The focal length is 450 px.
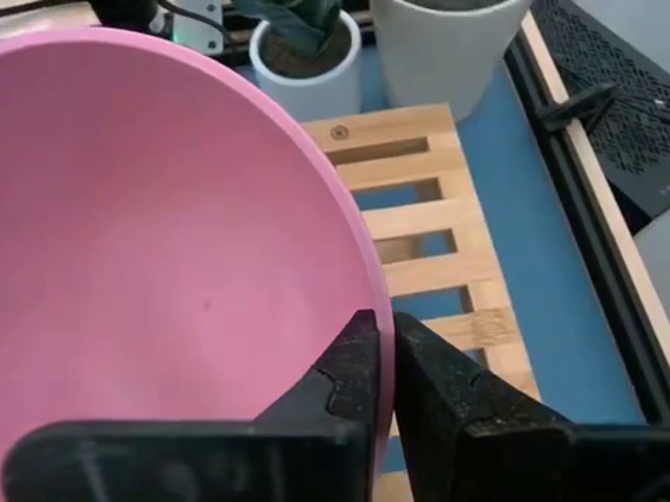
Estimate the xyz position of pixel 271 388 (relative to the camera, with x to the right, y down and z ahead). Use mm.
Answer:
(-19, 41, 136)

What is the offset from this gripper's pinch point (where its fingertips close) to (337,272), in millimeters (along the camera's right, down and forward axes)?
(-11, -14, 10)

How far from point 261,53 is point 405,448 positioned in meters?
0.374

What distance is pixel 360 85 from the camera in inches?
16.81

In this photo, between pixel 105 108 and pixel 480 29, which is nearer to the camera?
pixel 105 108

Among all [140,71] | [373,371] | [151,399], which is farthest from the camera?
[151,399]

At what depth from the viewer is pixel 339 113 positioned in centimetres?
41.4

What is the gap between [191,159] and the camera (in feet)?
0.422

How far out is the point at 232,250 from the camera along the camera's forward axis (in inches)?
5.47

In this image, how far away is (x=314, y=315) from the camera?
5.03 inches

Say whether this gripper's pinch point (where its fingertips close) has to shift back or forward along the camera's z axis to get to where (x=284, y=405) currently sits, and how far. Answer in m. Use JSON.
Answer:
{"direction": "back", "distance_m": 0.046}

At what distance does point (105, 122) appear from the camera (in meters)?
0.124

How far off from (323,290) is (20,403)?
103mm

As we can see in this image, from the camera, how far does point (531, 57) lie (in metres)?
0.452

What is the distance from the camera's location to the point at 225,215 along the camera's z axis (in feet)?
0.445

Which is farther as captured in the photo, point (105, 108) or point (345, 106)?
point (345, 106)

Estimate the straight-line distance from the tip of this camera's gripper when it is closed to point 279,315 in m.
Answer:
0.038

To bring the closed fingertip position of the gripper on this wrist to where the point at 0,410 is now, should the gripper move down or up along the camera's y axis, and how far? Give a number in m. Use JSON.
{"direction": "down", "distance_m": 0.030}

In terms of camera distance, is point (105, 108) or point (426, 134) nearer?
point (105, 108)

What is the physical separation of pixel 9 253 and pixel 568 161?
42.1 centimetres

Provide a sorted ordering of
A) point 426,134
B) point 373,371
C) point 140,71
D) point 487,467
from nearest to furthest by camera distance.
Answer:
point 487,467, point 373,371, point 140,71, point 426,134

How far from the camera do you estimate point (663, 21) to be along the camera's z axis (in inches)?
62.08

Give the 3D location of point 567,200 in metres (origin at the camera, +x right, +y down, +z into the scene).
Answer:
(0.206, -0.045, 0.399)

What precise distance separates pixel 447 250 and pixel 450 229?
10 millimetres

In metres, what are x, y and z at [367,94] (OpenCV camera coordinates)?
(0.033, -0.158, 0.457)

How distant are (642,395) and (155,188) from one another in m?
0.371

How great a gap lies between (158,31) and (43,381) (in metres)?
0.429
